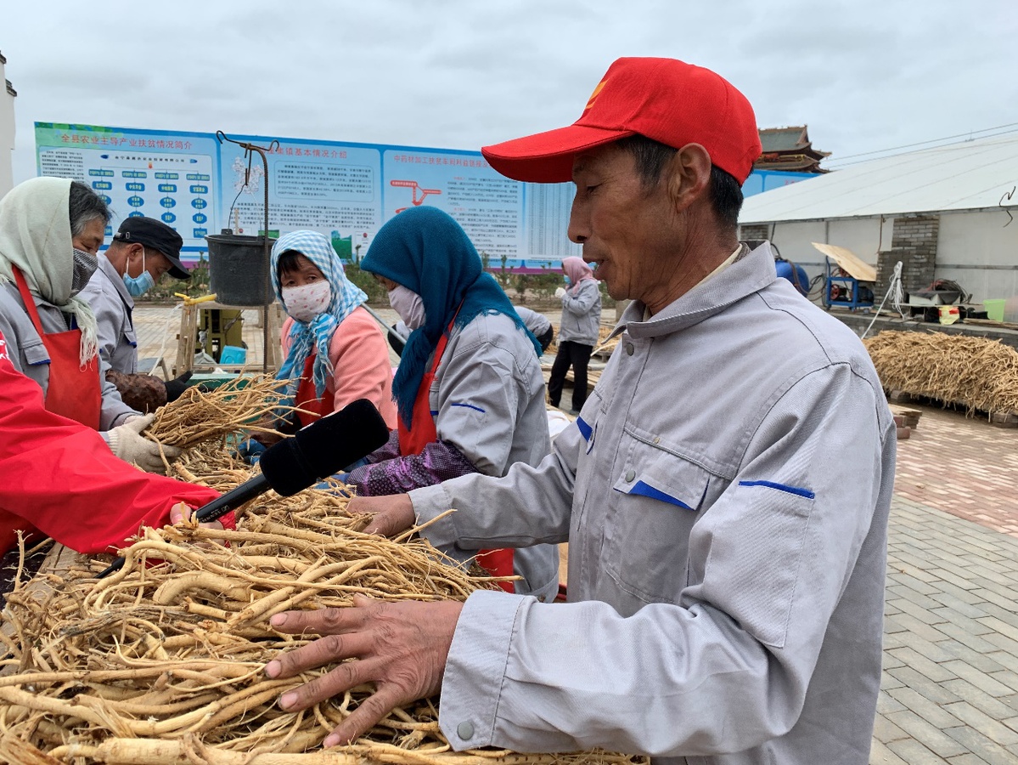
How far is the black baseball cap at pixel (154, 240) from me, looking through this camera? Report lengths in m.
The black baseball cap at pixel (154, 240) sits about 2.736 m away.
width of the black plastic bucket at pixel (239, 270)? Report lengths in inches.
My estimate is 9.9 in.
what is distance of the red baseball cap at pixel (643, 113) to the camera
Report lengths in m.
It's about 0.942 m away.
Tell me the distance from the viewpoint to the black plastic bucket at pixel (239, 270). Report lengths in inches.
122.2 in.
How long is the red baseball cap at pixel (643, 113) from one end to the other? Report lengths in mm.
Approximately 268 mm.
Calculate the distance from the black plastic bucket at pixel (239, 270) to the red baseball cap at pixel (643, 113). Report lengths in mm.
Best guess: 2383 mm.
